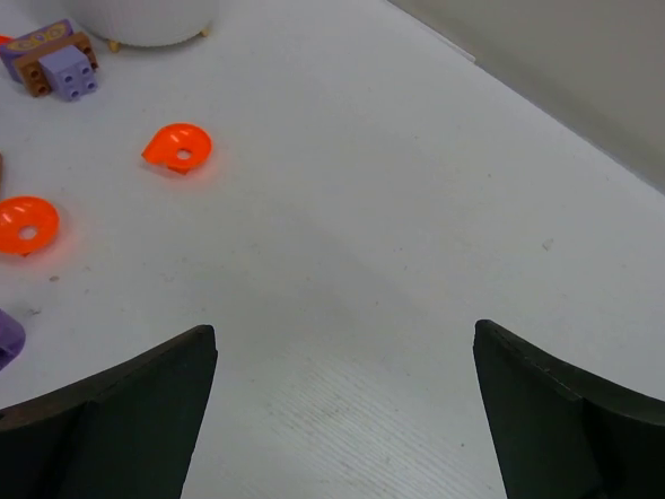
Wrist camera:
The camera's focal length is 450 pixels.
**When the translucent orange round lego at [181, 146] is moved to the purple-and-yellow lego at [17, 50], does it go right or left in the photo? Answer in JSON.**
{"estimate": "left"}

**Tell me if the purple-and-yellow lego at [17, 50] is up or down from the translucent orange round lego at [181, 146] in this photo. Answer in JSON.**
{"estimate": "up"}

